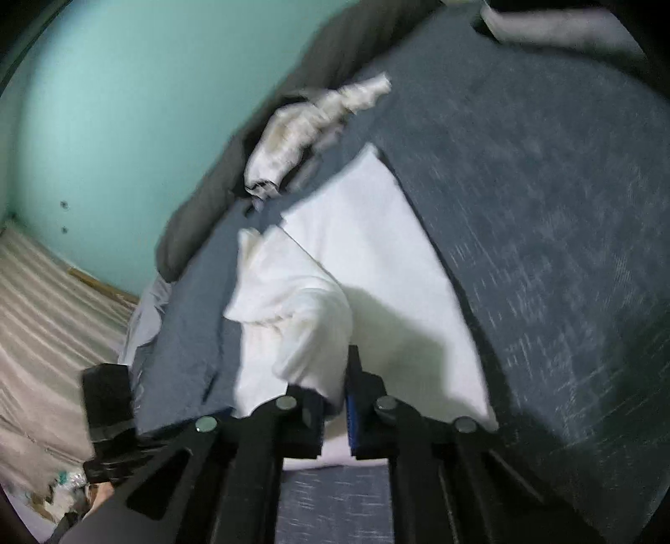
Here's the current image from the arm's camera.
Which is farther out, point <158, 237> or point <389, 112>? Of point <158, 237> and point <389, 112>, the one sitting further away is point <158, 237>.
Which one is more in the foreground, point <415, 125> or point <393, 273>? Looking at point <415, 125> and point <393, 273>, what sits nearer the lens is point <393, 273>.
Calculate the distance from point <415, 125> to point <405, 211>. The segment joining point <415, 125> and point <405, 211> has a length of 15.5 cm.
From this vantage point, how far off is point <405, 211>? Measured from the camera, point <405, 211> is 19.9 cm away.
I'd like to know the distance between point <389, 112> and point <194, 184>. As the crow flies, point <389, 112> to point <194, 184> is 121.1 cm.
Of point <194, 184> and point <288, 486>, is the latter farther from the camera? no
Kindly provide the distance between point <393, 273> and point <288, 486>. The distance separating point <393, 273> and point <288, 486> is roughly 18.3 cm.
